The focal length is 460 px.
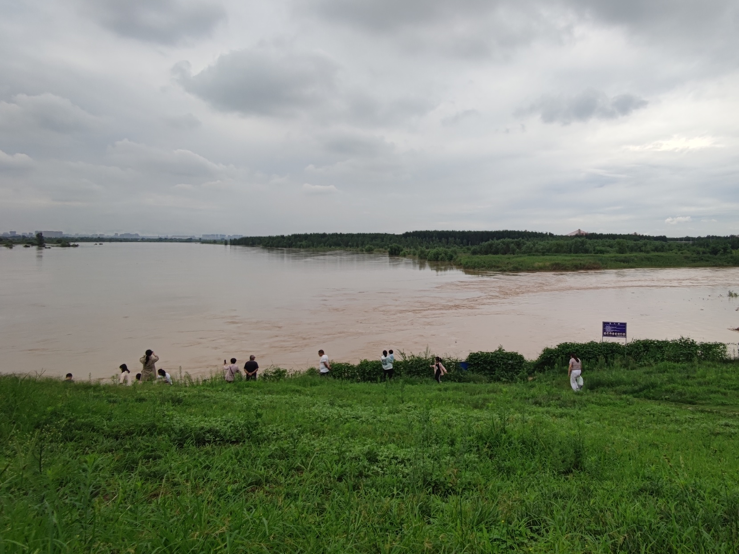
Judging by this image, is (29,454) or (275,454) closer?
(29,454)

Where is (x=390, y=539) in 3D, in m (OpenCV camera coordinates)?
(0.16, 1.51, 2.75)

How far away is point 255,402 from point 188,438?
3401 mm

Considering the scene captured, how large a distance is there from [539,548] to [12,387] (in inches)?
294

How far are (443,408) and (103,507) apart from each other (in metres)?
6.30

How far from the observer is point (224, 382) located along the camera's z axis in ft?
43.4

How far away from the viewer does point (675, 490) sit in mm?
3763

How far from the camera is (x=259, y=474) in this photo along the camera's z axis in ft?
14.3

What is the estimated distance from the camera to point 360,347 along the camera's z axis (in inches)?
865

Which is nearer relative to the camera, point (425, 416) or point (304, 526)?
point (304, 526)

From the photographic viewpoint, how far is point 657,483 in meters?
3.94

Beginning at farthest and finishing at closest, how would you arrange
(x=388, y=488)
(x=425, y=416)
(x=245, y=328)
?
1. (x=245, y=328)
2. (x=425, y=416)
3. (x=388, y=488)

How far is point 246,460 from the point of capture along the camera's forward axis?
483 cm

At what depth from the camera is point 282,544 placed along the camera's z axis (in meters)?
2.76

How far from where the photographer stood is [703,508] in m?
3.30

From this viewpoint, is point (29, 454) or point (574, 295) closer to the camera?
point (29, 454)

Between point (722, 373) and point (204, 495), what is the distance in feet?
48.8

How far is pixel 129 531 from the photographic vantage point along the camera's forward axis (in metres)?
2.69

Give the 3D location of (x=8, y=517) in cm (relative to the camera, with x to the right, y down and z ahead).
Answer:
(-166, 114, 262)

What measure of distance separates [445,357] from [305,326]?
42.1 feet

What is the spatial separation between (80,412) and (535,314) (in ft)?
89.0

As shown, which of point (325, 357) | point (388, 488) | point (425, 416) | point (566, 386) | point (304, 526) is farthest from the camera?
point (325, 357)

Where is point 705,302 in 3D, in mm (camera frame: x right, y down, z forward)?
(27365, 2315, 33151)
